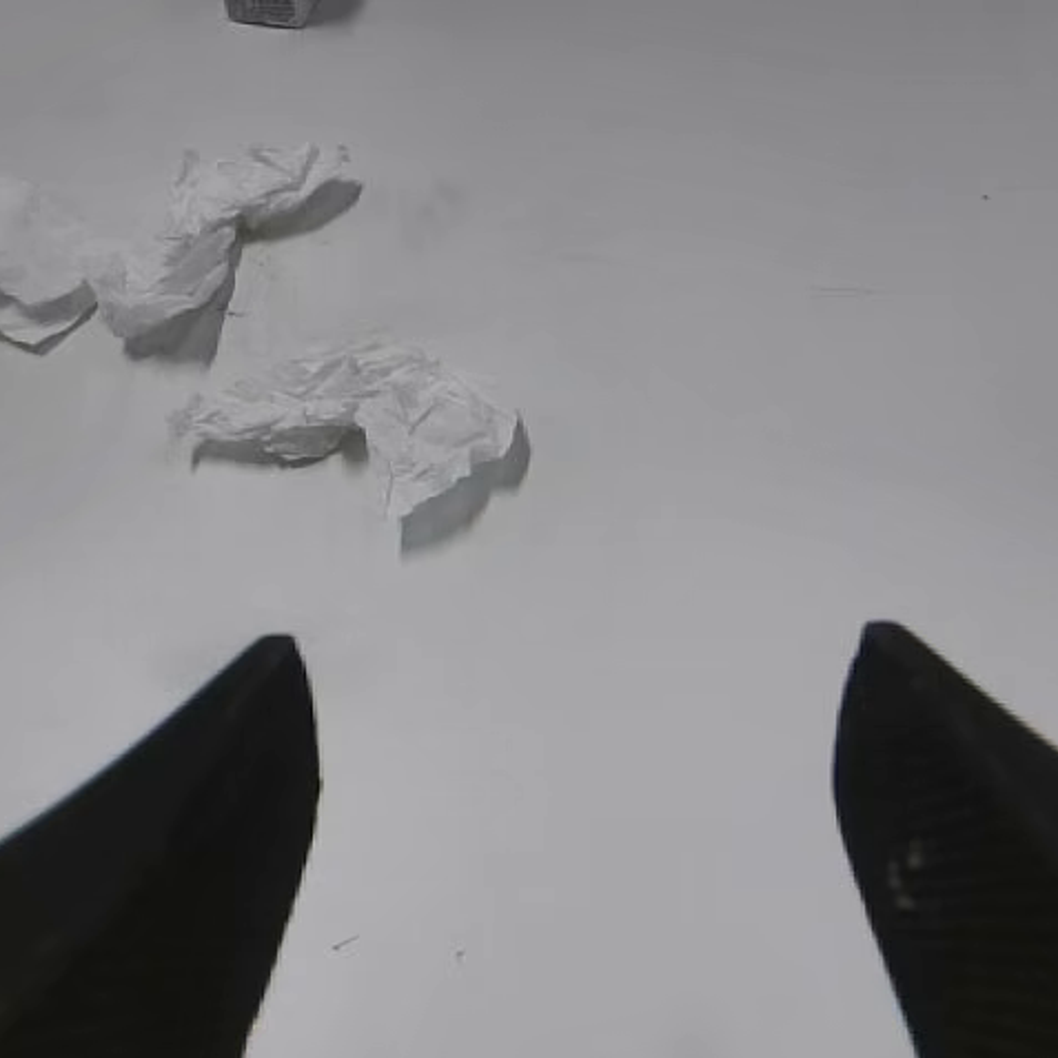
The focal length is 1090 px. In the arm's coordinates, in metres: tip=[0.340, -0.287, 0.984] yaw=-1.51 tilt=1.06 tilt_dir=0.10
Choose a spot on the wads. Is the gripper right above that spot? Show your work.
Wads: pixel (214, 222)
Where the gripper would land: (633, 1043)
Error right in the image ≈ -0.160 m
Error up in the image ≈ 0.307 m
Image right, in the arm's axes = (cos(yaw), sin(yaw)) = (cos(-1.51), sin(-1.51)) = (0.061, -0.998)
Image up, in the arm's axes = (-sin(yaw), cos(yaw)) = (0.998, 0.061)
Move = error right * image right + error up * image up = -0.160 * (0.061, -0.998) + 0.307 * (0.998, 0.061) = (0.297, 0.178) m
Target = tip + move = (0.340, -0.287) + (0.297, 0.178) = (0.637, -0.109) m
Length of the move = sqrt(0.297^2 + 0.178^2) = 0.346 m
Lined up (within 0.02 m)? 0.346 >= 0.02, so no
